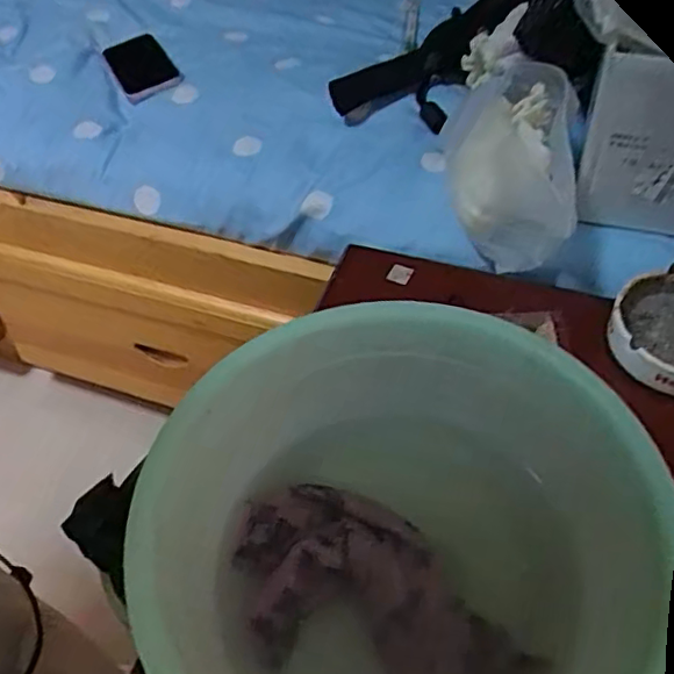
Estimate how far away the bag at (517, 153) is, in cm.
58.6
